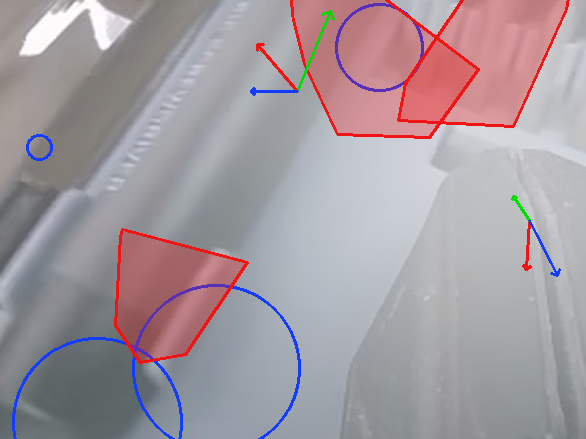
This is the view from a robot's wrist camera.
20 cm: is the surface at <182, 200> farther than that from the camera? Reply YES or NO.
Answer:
NO.
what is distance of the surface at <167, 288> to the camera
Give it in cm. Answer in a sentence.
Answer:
The estimated depth of the surface at <167, 288> from the camera is 9.3 cm.
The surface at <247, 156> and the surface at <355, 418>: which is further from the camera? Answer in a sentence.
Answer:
Between the surface at <355, 418> and the surface at <247, 156>, the one that lies farther from the camera is the surface at <247, 156>.
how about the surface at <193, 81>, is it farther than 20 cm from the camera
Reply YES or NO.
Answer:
NO.
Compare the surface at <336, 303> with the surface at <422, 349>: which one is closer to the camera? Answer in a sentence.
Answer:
Between the surface at <336, 303> and the surface at <422, 349>, the one closer to the camera is the surface at <422, 349>.
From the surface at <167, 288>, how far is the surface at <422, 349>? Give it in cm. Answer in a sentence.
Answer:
distance from the surface at <167, 288> to the surface at <422, 349> is roughly 3.6 cm
